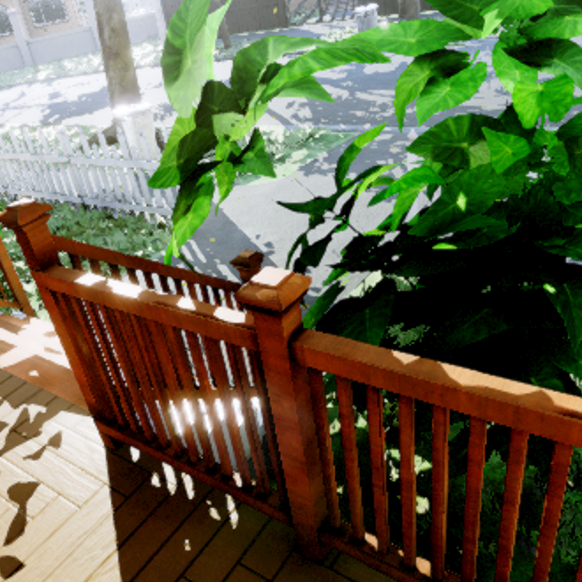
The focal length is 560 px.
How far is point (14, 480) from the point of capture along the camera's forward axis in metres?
2.37

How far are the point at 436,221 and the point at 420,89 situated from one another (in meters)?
1.33

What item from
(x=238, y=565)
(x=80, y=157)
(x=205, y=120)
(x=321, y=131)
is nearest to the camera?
(x=238, y=565)

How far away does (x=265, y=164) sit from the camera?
9.90 feet

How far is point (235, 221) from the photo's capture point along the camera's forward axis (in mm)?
6832

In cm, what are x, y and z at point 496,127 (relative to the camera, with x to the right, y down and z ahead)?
(72, -58, 216)

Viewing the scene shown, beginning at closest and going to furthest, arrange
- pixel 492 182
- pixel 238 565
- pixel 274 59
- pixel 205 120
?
pixel 238 565
pixel 492 182
pixel 205 120
pixel 274 59

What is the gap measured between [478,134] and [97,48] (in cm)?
3000

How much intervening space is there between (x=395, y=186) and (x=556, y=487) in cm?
132

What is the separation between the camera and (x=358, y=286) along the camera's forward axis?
5105 millimetres

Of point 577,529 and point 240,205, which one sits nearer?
point 577,529

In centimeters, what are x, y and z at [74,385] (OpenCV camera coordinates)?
(-120, 52, 299)

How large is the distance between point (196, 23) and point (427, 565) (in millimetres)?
1925

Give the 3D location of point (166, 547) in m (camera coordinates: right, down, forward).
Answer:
(-0.47, 0.95, 2.01)

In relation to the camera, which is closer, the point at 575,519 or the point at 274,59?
the point at 274,59

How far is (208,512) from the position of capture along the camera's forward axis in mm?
2126

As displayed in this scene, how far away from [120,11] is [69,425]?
31.1 ft

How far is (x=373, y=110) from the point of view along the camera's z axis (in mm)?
10681

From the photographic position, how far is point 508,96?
10090 millimetres

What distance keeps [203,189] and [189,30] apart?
2.36 feet

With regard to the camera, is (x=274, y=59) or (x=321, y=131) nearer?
(x=274, y=59)

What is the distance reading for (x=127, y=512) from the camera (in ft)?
7.09

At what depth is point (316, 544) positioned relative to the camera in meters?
1.85
